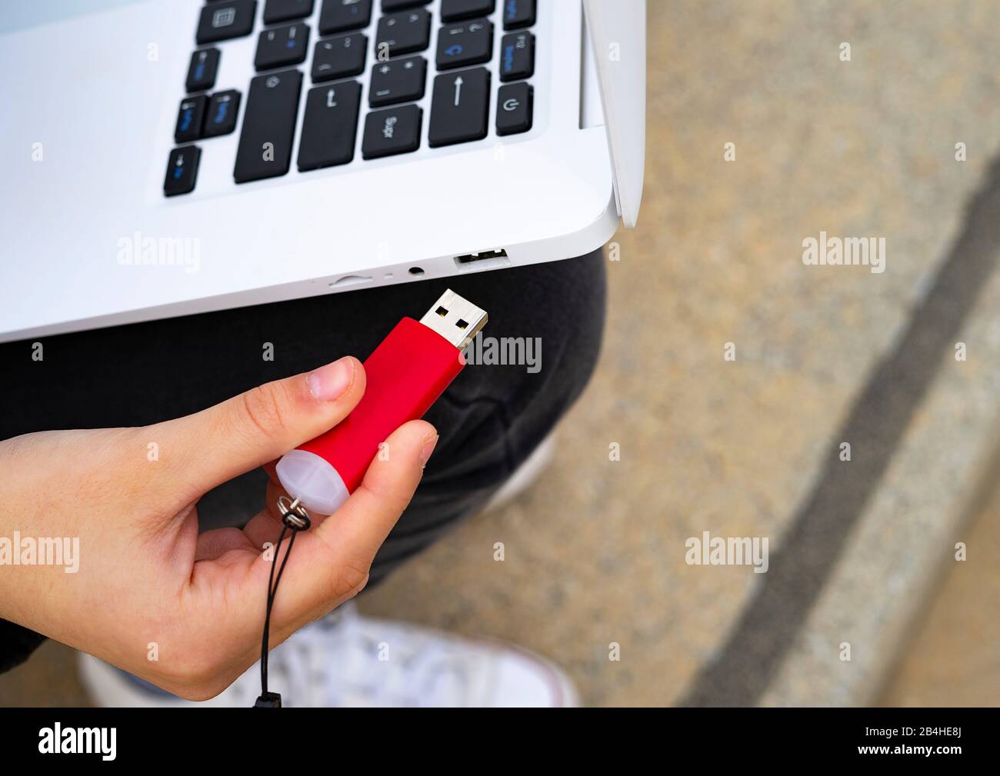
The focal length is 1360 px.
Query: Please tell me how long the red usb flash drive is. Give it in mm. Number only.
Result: 67
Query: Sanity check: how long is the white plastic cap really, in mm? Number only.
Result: 19
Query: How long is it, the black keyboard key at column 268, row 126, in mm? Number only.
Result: 31
